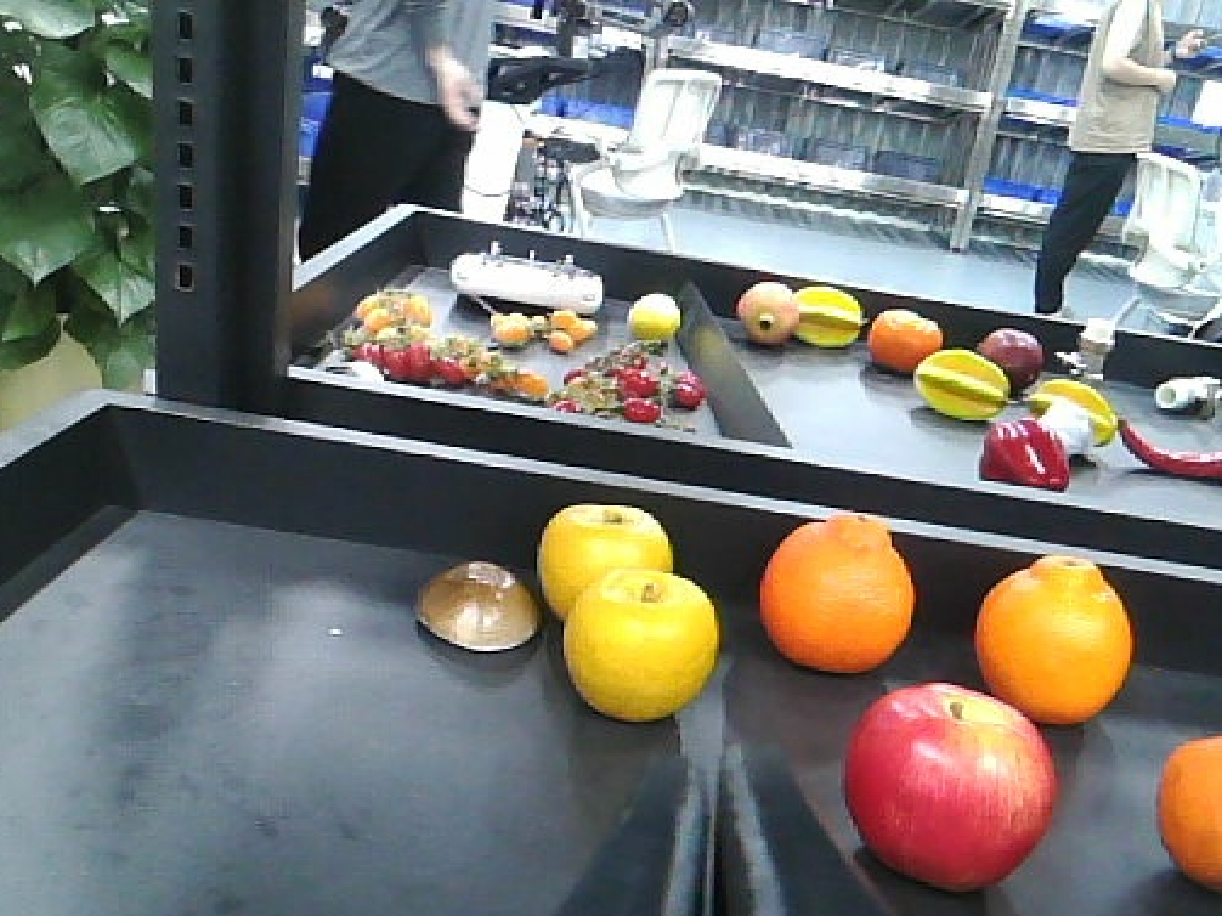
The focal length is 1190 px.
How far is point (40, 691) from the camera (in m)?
0.584
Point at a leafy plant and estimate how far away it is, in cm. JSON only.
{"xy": [57, 71], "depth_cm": 196.2}
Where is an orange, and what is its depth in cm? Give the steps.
Location: (1050, 637)
Endpoints: (1019, 572), (1090, 715)
Size in pixels = √((1090 − 1019)² + (715 − 572)²) = 160 px
True size ≈ 9.5 cm
Distance = focal length × true size ÷ size in pixels = 1190 × 9.5 ÷ 160 = 70.7 cm
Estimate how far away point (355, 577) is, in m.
0.754
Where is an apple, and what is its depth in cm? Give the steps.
Location: (948, 771)
Endpoints: (845, 752), (1048, 820)
Size in pixels = √((1048 − 845)² + (820 − 752)²) = 214 px
True size ≈ 9.5 cm
Distance = focal length × true size ÷ size in pixels = 1190 × 9.5 ÷ 214 = 52.8 cm
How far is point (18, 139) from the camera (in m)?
2.011
